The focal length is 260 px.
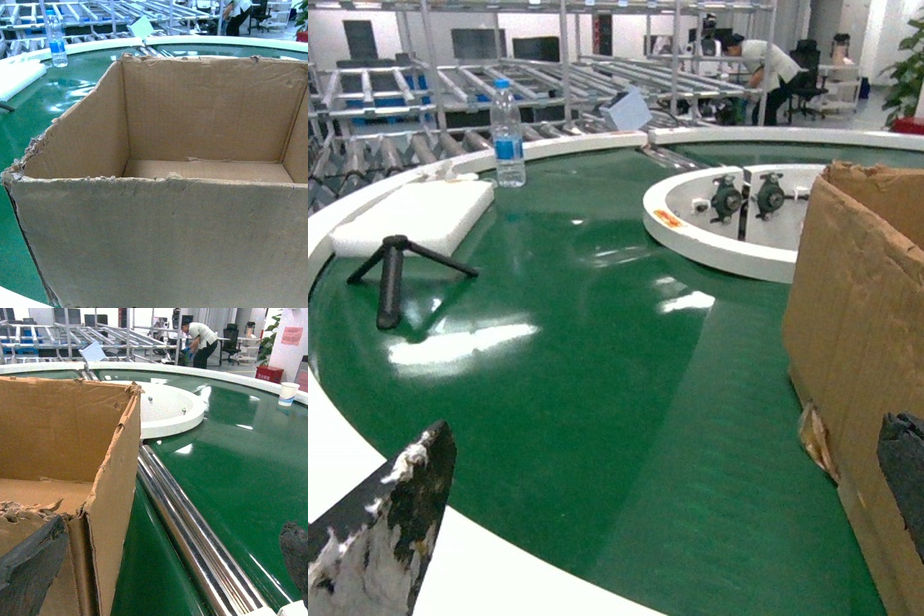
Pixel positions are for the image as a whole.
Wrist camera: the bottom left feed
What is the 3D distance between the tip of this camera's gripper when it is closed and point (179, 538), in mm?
323

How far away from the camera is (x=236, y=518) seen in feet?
1.51

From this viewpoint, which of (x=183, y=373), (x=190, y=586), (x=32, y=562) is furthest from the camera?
(x=183, y=373)

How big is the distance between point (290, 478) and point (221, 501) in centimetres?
22.0

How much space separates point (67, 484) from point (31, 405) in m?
0.16

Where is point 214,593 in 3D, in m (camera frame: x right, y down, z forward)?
(0.078, 0.169, 0.328)

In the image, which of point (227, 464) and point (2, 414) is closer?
point (2, 414)

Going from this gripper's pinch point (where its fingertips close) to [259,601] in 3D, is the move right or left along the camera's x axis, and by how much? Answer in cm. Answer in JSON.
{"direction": "right", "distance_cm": 12.5}

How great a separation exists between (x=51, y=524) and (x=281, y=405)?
46.51 inches

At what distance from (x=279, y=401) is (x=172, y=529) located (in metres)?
0.93

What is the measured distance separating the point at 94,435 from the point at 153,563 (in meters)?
0.23

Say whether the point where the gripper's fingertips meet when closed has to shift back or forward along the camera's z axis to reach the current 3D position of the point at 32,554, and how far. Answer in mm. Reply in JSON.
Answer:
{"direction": "back", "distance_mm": 25}

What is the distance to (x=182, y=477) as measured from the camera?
568mm

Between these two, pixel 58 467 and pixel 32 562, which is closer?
pixel 32 562

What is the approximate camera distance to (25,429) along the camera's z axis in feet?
1.46

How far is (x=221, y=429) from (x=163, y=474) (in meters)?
0.35

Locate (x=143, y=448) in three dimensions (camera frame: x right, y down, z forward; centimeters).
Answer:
(-2.8, -3.4, 67.3)

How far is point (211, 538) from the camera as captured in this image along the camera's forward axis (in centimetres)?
40.9

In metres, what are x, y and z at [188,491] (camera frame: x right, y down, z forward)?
(0.069, 0.060, 0.520)

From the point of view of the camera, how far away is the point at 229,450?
0.70 meters

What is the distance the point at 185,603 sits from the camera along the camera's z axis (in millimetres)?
320

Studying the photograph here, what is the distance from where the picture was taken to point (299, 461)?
68.6 centimetres

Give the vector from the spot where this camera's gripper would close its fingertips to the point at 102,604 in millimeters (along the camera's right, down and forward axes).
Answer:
(-49, 94, 110)

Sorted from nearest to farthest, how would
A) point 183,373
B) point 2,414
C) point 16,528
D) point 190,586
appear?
point 16,528
point 190,586
point 2,414
point 183,373

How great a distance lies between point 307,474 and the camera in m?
0.63

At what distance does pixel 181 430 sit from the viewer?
761mm

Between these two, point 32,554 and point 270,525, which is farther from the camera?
point 270,525
